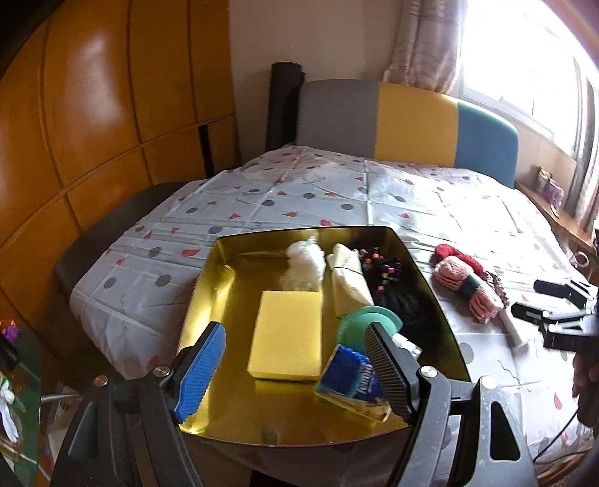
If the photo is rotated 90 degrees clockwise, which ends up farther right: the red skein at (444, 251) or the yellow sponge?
the red skein
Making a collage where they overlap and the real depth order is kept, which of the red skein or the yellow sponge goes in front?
the yellow sponge
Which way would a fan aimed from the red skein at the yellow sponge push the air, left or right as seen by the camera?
left
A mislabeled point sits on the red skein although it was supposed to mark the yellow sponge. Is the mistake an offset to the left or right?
right
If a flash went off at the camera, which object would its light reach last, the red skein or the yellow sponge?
the red skein
